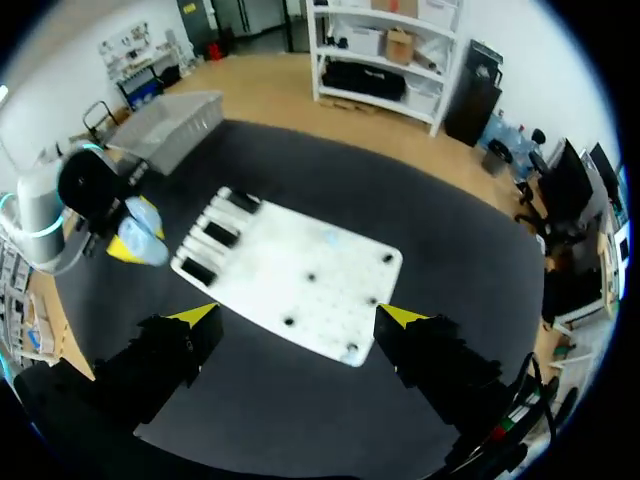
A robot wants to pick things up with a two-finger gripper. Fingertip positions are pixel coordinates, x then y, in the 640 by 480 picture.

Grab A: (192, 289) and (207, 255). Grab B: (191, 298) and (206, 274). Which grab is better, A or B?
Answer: A

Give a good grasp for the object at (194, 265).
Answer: [[196, 288], [211, 262]]

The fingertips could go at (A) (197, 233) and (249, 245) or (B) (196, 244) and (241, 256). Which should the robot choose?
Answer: A

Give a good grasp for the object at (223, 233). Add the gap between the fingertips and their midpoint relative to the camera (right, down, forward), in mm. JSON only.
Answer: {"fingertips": [[215, 250], [228, 224]], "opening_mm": 42, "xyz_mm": [-118, 5, 282]}

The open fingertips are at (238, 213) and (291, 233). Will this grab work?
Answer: No

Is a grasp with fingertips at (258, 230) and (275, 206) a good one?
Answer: No

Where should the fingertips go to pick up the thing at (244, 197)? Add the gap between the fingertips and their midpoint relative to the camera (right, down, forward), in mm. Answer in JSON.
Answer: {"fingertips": [[237, 215], [252, 193]], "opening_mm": 43, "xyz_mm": [-91, -44, 304]}

